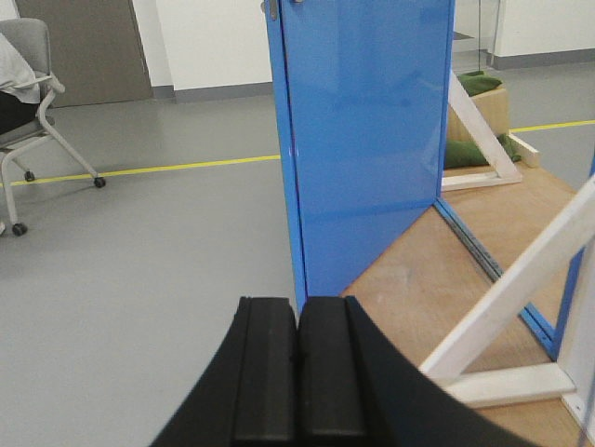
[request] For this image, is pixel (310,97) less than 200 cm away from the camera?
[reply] Yes
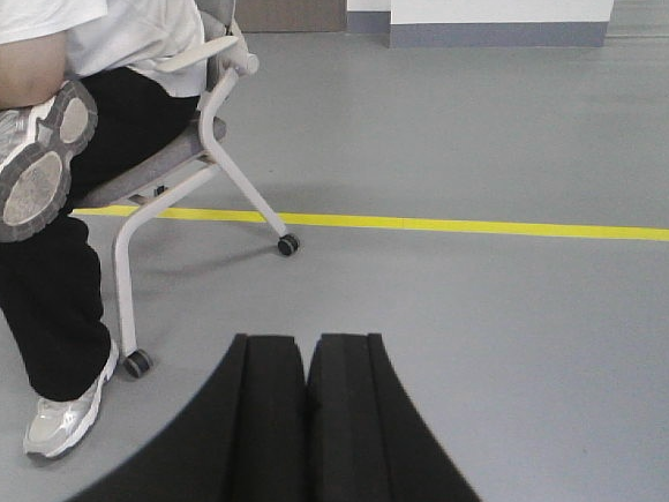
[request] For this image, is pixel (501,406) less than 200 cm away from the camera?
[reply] Yes
